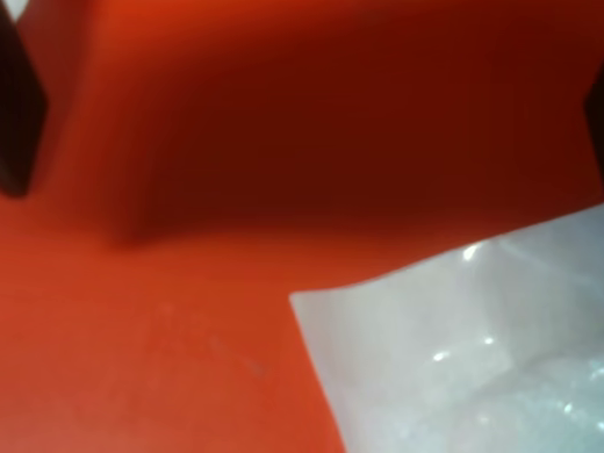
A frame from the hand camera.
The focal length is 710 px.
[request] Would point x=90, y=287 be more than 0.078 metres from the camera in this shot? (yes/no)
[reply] yes
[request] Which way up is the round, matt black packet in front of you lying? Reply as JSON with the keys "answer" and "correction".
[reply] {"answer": null, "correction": "The packet in view isn't round or matt black; it is shiny and whitish with straight edges and a pointed corner."}
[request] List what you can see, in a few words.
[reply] Shiny whitish plastic packet, red surface, dark gripper fingertips
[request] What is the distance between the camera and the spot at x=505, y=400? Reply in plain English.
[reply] It's roughly 0.097 metres from the lens.
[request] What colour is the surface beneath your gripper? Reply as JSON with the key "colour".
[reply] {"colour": "red"}
